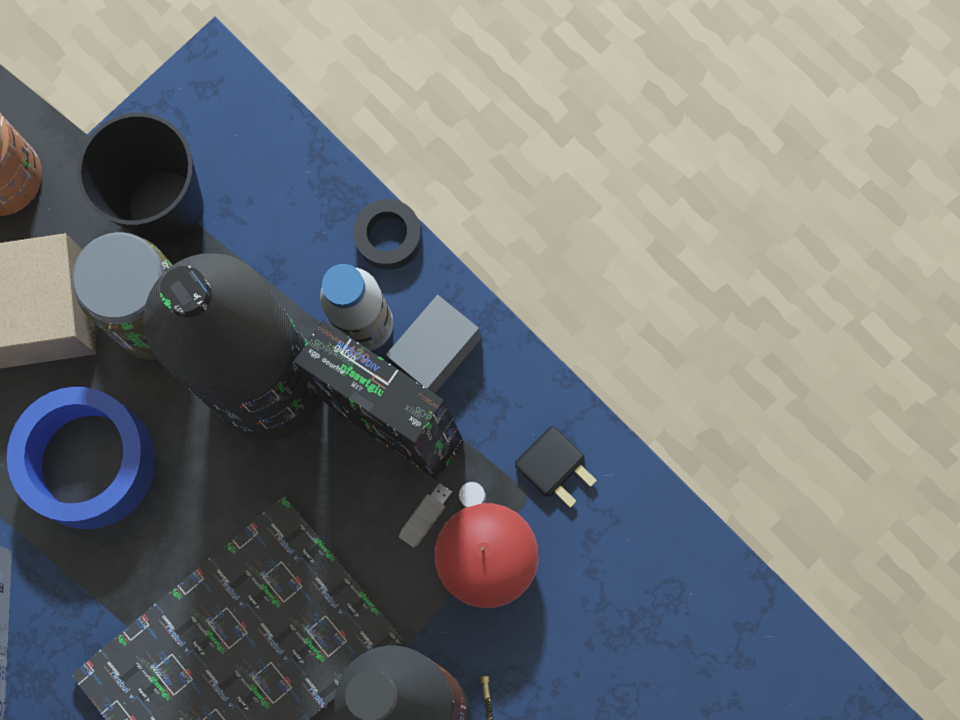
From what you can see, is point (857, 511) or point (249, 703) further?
point (857, 511)

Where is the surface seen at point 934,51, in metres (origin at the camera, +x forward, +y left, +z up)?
(2.422, -0.535, 0.363)

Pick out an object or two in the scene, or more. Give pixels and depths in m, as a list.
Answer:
- block [434,344]: 1.560 m

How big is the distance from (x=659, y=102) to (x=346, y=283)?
40.68 inches

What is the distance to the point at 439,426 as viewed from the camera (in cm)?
145.4

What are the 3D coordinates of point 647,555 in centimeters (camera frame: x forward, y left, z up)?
(155.1, -12.6, -14.7)

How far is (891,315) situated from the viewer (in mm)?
2361

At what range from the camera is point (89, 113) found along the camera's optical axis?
8.145 feet

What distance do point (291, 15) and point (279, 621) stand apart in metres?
1.130

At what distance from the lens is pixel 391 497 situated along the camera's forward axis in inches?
61.97

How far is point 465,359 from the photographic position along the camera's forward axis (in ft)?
5.225

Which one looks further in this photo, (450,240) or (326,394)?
(450,240)

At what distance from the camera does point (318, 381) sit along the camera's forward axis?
1440 millimetres

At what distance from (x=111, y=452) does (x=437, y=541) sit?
27.3 centimetres

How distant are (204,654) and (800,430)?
3.254 ft

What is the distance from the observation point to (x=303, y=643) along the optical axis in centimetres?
153.9

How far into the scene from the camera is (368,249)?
1.596 meters
